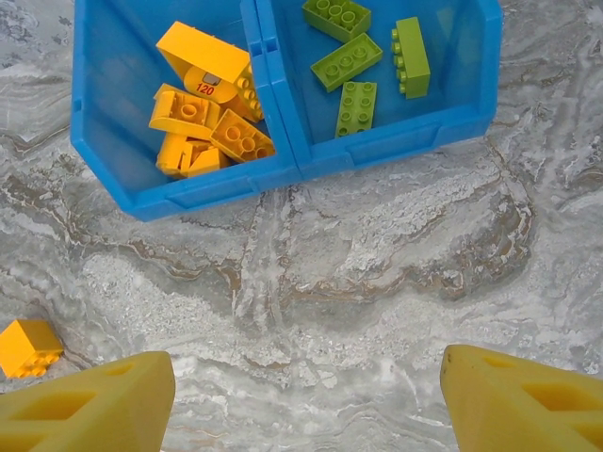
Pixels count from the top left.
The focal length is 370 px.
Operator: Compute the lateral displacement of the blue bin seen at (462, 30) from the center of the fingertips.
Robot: Close to 4.6 inches to the right.
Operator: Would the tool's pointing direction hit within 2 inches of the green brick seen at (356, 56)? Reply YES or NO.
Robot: NO
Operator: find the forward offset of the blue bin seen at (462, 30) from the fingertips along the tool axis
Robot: Around 9.3 inches forward.
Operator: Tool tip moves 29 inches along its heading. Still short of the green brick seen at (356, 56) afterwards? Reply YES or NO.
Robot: NO
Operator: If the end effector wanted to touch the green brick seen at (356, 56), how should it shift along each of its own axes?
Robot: Shift 2.0 inches to the right, 2.8 inches up and 12.6 inches forward.
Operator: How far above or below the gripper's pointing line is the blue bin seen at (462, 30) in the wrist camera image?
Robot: Approximately 3.5 inches up.
